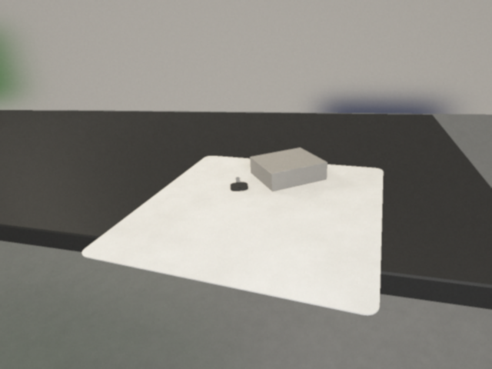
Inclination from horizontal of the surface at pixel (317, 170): 90 degrees
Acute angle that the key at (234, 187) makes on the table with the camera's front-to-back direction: 2 degrees
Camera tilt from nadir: 66 degrees
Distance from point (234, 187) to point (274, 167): 6.9 centimetres
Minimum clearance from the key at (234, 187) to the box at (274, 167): 2.3 centimetres
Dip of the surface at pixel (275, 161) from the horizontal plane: 0 degrees
